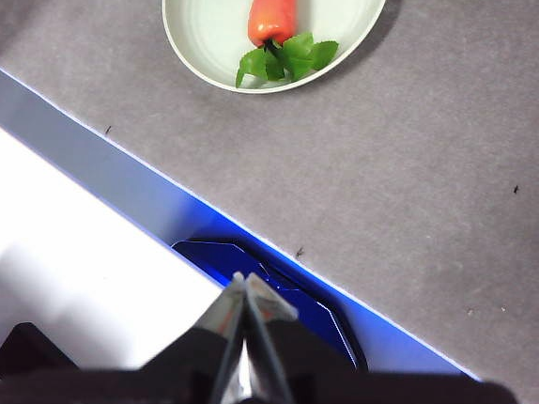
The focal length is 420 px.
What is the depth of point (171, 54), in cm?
40.9
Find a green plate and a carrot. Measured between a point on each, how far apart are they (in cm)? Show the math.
Green plate: pixel (210, 29), depth: about 40.2 cm
Carrot: pixel (272, 10), depth: about 34.6 cm
Difference in the image plane: about 5.6 cm
Depth difference = 40.2 - 34.6 = 5.6 cm
Distance = sqrt(difference in the image plane^2 + depth difference^2) = sqrt(5.6^2 + 5.6^2) = 7.9 cm
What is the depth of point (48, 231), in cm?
40.8
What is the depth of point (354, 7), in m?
0.36
